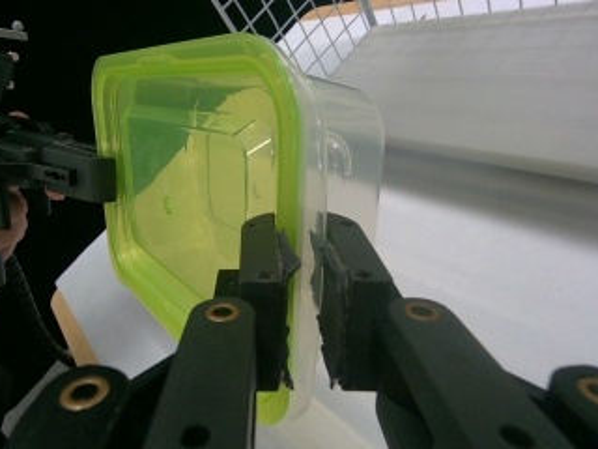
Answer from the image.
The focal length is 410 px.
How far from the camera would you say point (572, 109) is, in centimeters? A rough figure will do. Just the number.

27

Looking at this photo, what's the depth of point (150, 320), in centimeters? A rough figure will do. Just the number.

36

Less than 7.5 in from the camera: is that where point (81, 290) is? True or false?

False.

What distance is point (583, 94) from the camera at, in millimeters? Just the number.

271

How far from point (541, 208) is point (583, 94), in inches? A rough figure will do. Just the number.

3

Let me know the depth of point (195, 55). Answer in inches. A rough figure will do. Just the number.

5

